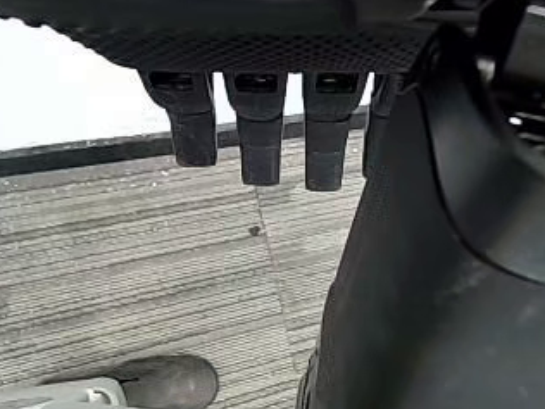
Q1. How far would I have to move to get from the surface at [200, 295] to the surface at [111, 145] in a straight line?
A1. around 20 centimetres

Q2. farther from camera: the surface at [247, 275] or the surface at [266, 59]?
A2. the surface at [247, 275]

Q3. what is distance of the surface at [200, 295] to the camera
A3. around 61 centimetres

